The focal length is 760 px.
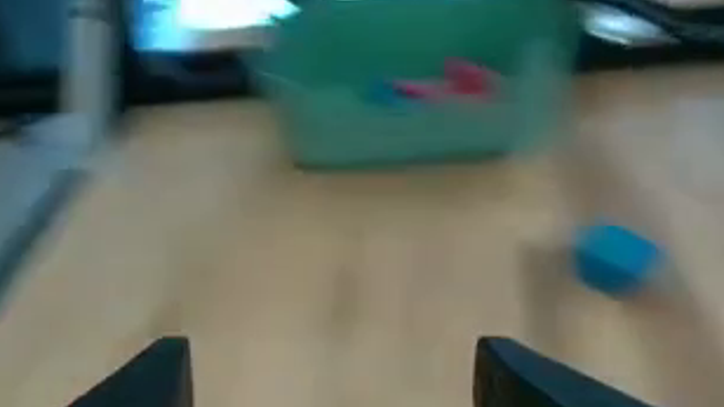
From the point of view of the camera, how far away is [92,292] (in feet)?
1.476

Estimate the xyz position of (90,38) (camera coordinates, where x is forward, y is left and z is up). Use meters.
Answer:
(0.609, 0.222, 0.134)

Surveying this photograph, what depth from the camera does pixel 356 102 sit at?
24.23 inches

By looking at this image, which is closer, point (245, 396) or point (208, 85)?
point (245, 396)

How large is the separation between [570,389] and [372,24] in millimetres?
534

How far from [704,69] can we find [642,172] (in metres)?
0.156

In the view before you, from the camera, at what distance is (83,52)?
60.5 centimetres

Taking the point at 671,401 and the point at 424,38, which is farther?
the point at 424,38

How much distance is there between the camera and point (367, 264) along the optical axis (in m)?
0.446

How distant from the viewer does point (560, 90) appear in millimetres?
603

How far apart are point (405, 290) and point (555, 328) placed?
0.081 m

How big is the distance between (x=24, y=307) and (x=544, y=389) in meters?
0.425

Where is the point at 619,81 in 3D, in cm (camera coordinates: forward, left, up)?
(60.7, -19.1, 9.1)

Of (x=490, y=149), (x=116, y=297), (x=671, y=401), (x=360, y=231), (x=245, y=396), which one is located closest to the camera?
(x=671, y=401)

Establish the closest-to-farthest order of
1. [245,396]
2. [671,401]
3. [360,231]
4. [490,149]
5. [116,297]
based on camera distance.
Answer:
[671,401]
[245,396]
[116,297]
[360,231]
[490,149]

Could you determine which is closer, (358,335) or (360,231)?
(358,335)

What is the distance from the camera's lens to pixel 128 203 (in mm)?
535

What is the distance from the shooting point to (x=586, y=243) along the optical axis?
407 mm

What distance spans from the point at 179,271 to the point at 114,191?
12.7 cm

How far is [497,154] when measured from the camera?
53.0cm

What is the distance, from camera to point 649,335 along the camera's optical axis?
37.8 centimetres

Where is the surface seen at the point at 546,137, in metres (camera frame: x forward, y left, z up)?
(0.547, -0.124, 0.044)

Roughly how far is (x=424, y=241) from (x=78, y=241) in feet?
0.757
